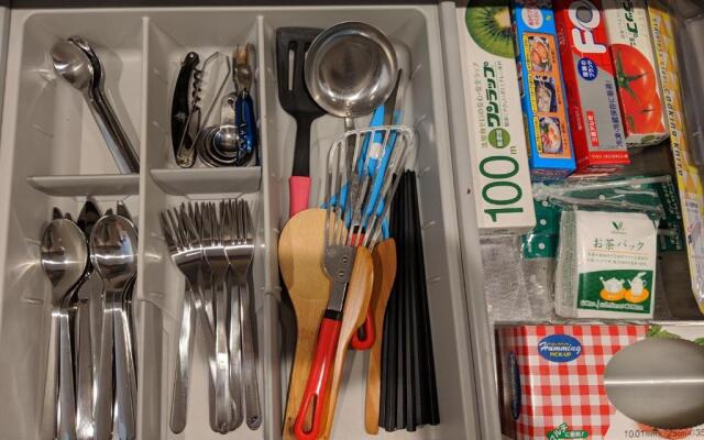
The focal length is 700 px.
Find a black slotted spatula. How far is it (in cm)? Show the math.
Location: (296, 107)
Edges: (292, 28), (300, 210)
Span in pixels = sqrt((300 - 292)^2 + (210 - 28)^2) = 182 px
True span ≈ 15.6 cm
Distance from the camera = focal length * true span / span in pixels = 700 * 15.6 / 182 = 60.0 cm
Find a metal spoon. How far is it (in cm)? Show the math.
Location: (94, 95)
Edges: (64, 41), (134, 172)
Span in pixels = sqrt((134 - 64)^2 + (172 - 41)^2) = 149 px
True span ≈ 12.4 cm
Distance from the camera = focal length * true span / span in pixels = 700 * 12.4 / 149 = 58.3 cm
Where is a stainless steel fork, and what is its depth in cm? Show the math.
Location: (246, 303)
Edges: (238, 199), (253, 428)
Span in pixels = sqrt((253 - 238)^2 + (428 - 199)^2) = 229 px
True span ≈ 18.8 cm
Distance from the camera = focal length * true span / span in pixels = 700 * 18.8 / 229 = 57.5 cm
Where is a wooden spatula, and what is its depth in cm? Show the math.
Location: (377, 311)
Edges: (369, 432), (388, 239)
Span in pixels = sqrt((388 - 369)^2 + (432 - 239)^2) = 194 px
True span ≈ 15.7 cm
Distance from the camera = focal length * true span / span in pixels = 700 * 15.7 / 194 = 56.6 cm
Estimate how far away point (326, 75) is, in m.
0.608
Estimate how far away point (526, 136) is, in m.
0.575
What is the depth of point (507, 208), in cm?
54.9
